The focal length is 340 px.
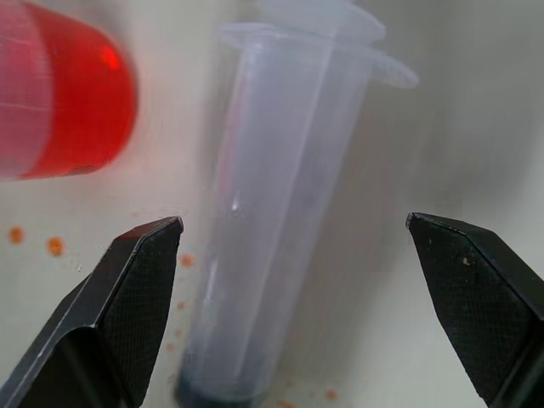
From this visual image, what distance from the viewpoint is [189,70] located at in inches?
4.95

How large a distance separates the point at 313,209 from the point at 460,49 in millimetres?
65

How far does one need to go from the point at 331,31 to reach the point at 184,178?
0.08 metres

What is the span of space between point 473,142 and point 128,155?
0.13 metres

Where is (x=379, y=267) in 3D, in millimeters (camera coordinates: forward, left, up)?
(109, -36, -21)

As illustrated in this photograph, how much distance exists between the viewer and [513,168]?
0.10 metres

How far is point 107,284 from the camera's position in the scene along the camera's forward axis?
0.208ft

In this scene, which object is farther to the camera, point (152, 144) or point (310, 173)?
point (152, 144)

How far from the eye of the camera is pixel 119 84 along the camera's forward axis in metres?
0.13

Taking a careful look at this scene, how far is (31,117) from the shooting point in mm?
108

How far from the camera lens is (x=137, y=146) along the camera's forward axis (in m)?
0.14

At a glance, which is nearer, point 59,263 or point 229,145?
point 229,145

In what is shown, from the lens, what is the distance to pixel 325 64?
10.0 cm

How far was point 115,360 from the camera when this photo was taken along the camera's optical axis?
61 mm

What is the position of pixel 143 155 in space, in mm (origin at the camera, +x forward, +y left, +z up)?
(142, 53, 20)

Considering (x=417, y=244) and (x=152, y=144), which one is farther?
(x=152, y=144)

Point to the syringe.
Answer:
(272, 230)

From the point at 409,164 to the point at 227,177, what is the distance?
6.3 cm
